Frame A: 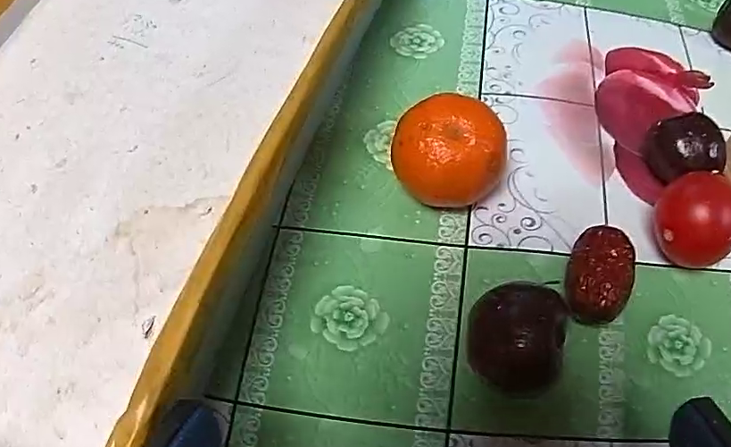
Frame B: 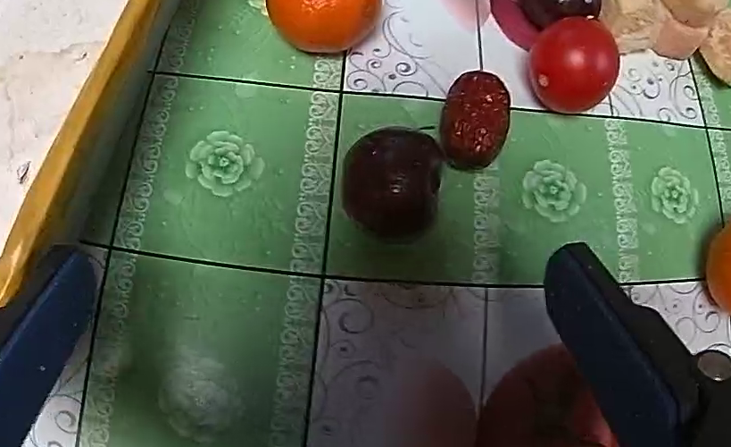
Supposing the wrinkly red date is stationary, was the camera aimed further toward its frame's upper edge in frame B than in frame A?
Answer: no
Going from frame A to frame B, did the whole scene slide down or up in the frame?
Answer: up
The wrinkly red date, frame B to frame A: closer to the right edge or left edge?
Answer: right edge
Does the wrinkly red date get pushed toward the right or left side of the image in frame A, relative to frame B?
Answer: right
